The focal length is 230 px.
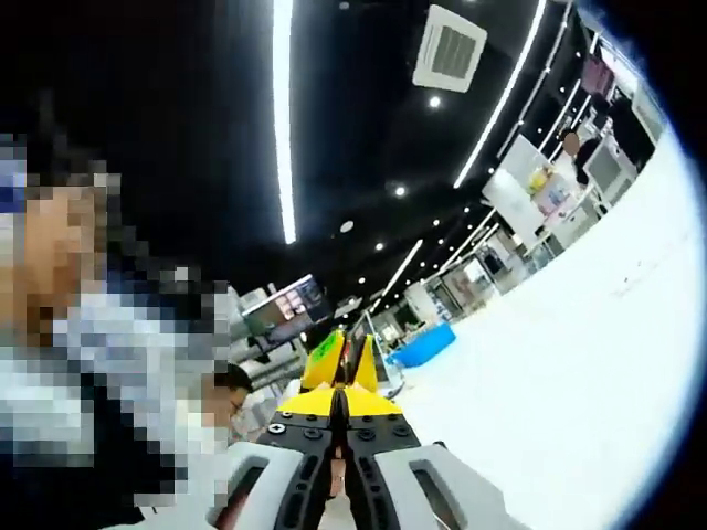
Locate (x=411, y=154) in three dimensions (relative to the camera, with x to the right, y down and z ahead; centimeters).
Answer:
(105.1, -191.7, 313.1)

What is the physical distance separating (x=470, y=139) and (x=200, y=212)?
4.431 metres

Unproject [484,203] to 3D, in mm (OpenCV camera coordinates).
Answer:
(3683, -1941, 5069)

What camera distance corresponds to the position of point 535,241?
12.314 ft

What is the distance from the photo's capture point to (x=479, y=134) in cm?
302.8

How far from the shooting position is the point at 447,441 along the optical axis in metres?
0.182

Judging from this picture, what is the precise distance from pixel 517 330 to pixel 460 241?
5.658m

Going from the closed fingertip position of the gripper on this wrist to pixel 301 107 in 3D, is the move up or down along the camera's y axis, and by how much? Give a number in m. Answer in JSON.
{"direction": "up", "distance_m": 1.812}

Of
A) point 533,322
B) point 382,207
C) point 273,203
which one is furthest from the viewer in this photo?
point 382,207

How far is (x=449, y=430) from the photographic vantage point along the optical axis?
0.206m

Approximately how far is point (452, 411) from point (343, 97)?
2.735m

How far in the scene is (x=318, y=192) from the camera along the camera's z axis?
10.168 feet

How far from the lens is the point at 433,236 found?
17.968ft

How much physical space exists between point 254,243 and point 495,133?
4.886 meters

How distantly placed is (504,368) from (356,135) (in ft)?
9.657

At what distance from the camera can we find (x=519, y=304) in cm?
56.8

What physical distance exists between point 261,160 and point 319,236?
72.44 inches

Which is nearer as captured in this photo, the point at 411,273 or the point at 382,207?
the point at 382,207

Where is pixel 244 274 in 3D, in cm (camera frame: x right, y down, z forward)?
(-170.7, -5.9, 377.8)

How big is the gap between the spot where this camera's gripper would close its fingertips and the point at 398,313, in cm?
546.9

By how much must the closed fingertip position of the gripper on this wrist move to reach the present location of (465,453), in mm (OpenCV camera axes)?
(97, 101, 14)

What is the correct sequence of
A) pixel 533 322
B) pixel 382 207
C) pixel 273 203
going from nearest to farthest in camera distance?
pixel 533 322, pixel 273 203, pixel 382 207

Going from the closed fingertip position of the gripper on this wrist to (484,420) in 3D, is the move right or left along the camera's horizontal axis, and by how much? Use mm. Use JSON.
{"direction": "right", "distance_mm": 135}

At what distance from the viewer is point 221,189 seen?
231.6cm

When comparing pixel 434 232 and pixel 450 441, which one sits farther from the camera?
pixel 434 232

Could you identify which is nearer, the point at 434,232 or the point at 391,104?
the point at 391,104

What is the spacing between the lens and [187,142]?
1621 millimetres
